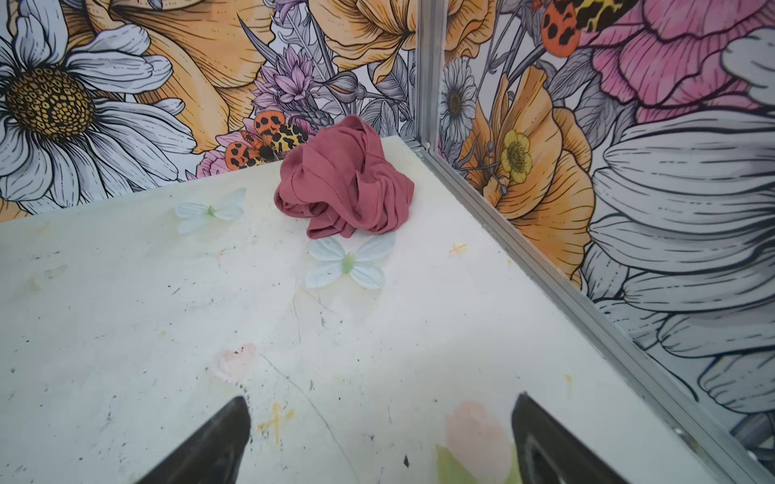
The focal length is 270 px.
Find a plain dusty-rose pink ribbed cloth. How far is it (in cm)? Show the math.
Position in the image: (343, 187)
Opposite edges: (307, 143), (371, 231)
Span in the image = √((371 − 307)² + (231 − 143)²) = 109 px
Real span ≈ 12.0 cm
Distance = focal length × real span ÷ span in the image = 270 × 12.0 ÷ 109 = 29.7 cm
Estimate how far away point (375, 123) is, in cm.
54.1
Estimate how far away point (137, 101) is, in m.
0.409
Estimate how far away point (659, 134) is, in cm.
21.0
